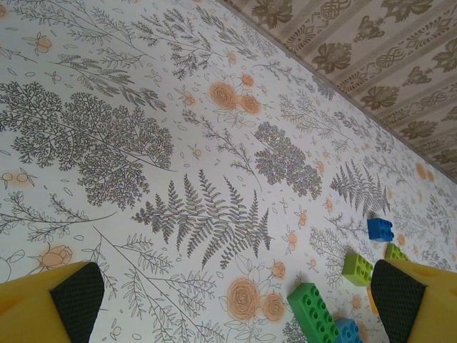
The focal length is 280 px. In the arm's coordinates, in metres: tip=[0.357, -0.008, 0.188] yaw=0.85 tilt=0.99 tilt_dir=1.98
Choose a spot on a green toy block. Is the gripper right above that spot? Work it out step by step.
Green toy block: pixel (318, 325)
Spot straight below the gripper: (121, 285)
Offset right in the picture ≈ 0.209 m
Offset up in the picture ≈ -0.040 m
Picture right, in the arm's axes = (cos(yaw), sin(yaw)) = (cos(0.85), sin(0.85)) = (0.660, 0.751)
Picture up, in the arm's axes = (-sin(yaw), cos(yaw)) = (-0.751, 0.660)
Move = offset right × picture right + offset up × picture up = 0.209 × (0.660, 0.751) + (-0.040) × (-0.751, 0.660) = (0.168, 0.131) m
New position = tip + move = (0.357, -0.008) + (0.168, 0.131) = (0.525, 0.123) m
Length of the move = √(0.168² + 0.131²) = 0.213 m
Lined up (within 0.02 m)? 0.213 ≥ 0.02, so no
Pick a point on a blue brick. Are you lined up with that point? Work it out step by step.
Blue brick: pixel (380, 232)
Spot straight below the gripper: (121, 285)
Offset right in the picture ≈ 0.361 m
Offset up in the picture ≈ 0.075 m
Picture right, in the arm's axes = (cos(yaw), sin(yaw)) = (cos(0.85), sin(0.85)) = (0.660, 0.751)
Picture up, in the arm's axes = (-sin(yaw), cos(yaw)) = (-0.751, 0.660)
Move = offset right × picture right + offset up × picture up = 0.361 × (0.660, 0.751) + 0.075 × (-0.751, 0.660) = (0.182, 0.321) m
New position = tip + move = (0.357, -0.008) + (0.182, 0.321) = (0.539, 0.313) m
Length of the move = √(0.182² + 0.321²) = 0.369 m
Lined up (within 0.02 m)? 0.369 ≥ 0.02, so no
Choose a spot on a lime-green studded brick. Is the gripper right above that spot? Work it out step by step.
Lime-green studded brick: pixel (393, 251)
Spot straight below the gripper: (121, 285)
Offset right in the picture ≈ 0.401 m
Offset up in the picture ≈ 0.051 m
Picture right, in the arm's axes = (cos(yaw), sin(yaw)) = (cos(0.85), sin(0.85)) = (0.660, 0.751)
Picture up, in the arm's axes = (-sin(yaw), cos(yaw)) = (-0.751, 0.660)
Move = offset right × picture right + offset up × picture up = 0.401 × (0.660, 0.751) + 0.051 × (-0.751, 0.660) = (0.226, 0.335) m
New position = tip + move = (0.357, -0.008) + (0.226, 0.335) = (0.583, 0.327) m
Length of the move = √(0.226² + 0.335²) = 0.404 m
Lined up (within 0.02 m)? 0.404 ≥ 0.02, so no
